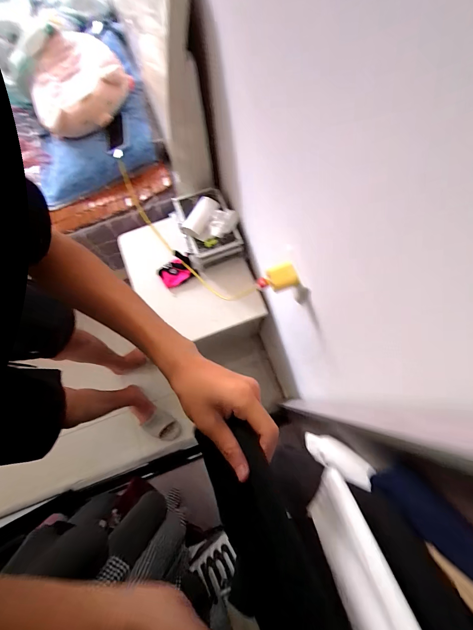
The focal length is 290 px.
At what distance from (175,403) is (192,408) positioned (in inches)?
41.49

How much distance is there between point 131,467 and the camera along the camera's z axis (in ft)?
3.557

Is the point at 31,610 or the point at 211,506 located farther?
the point at 211,506

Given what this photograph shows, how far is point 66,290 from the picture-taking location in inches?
14.12

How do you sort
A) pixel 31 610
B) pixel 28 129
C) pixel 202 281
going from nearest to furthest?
pixel 31 610, pixel 202 281, pixel 28 129

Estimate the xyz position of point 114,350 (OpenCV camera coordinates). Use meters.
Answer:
(-0.508, 0.149, 1.198)

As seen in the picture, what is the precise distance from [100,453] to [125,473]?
128 millimetres

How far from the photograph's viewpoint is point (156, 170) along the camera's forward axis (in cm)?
94.8

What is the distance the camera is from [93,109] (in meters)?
0.877

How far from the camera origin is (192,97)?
720 mm

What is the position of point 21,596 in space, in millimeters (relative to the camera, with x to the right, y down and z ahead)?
(-208, 272, 278)

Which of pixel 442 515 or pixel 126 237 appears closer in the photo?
pixel 442 515

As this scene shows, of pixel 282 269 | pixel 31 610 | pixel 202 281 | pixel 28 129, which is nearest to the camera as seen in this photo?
pixel 31 610

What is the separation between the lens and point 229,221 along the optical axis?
2.757 ft

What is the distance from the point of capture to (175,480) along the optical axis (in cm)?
108.0

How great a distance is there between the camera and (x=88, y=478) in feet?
3.439

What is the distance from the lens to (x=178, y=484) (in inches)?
42.37

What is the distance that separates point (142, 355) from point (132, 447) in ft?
1.184

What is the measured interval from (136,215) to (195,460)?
0.919 m

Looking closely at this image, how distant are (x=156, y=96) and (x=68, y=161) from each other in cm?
35.6

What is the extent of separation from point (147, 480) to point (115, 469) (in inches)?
4.96

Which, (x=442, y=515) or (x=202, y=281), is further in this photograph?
(x=202, y=281)

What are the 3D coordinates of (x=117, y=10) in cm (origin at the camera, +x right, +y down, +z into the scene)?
(-39.9, -101.7, 96.3)
